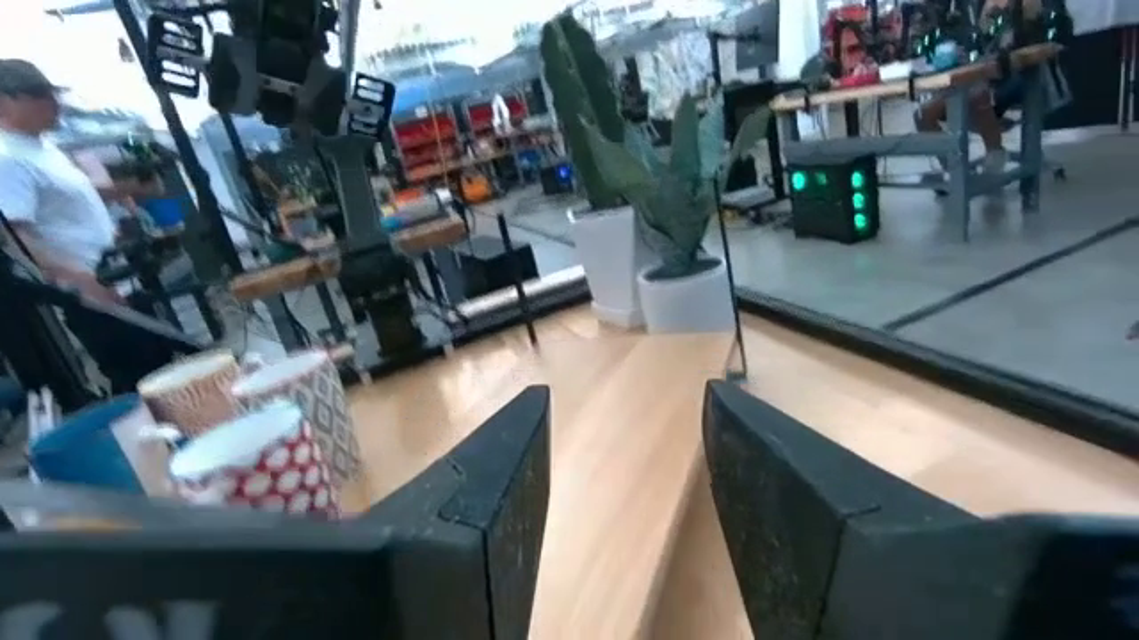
Operator: Would the left arm have the shorter reach to the blue mug near (104,450), if arms stood at the photo's left and right edges?
Robot: yes
Operator: After spinning the image a half circle, would the red-and-white patterned mug near (251,464) lie right or left of centre?
Robot: right
